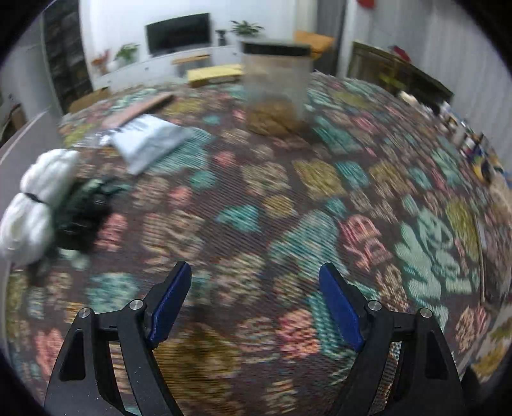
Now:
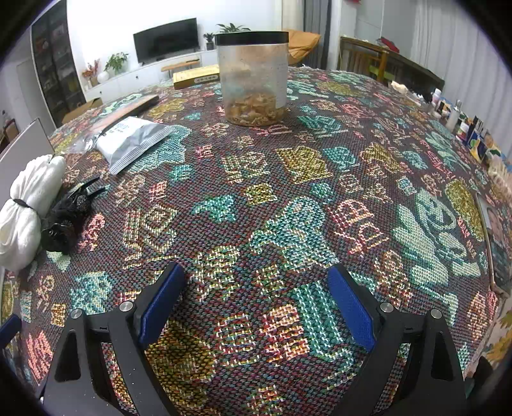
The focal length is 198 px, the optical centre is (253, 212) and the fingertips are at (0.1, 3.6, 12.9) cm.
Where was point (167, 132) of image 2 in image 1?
[187, 134]
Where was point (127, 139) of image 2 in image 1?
[146, 138]
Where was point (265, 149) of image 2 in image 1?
[283, 160]
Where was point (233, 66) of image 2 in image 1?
[255, 75]
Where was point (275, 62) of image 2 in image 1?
[295, 75]
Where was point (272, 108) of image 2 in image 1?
[289, 119]
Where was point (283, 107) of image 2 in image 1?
[300, 118]
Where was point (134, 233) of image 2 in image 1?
[156, 237]
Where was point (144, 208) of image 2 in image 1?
[166, 213]
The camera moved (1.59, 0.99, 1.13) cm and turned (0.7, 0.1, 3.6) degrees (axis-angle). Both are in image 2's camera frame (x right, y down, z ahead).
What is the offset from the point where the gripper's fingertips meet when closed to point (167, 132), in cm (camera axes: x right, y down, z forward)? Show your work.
Same point in image 1: (187, 134)
Lens distortion: too large to triangulate
Depth ≈ 20.3 cm
Right of the camera ≈ -10.0 cm
Down from the camera ≈ -9.4 cm
Offset = (right, down, depth) − fingertips = (-10.0, -9.4, 20.3) − (0.1, 3.6, 12.9) = (-10.1, -13.0, 7.4) cm
Would the fingertips close on that exact spot? no
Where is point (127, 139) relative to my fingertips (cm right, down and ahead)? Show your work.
Same point in image 1: (146, 138)
Lens distortion: too large to triangulate
Depth ≈ 17.6 cm
Right of the camera ≈ -14.0 cm
Down from the camera ≈ -8.1 cm
Offset = (right, down, depth) − fingertips = (-14.0, -8.1, 17.6) − (0.1, 3.6, 12.9) = (-14.1, -11.7, 4.7) cm
Would the fingertips close on that exact spot? no
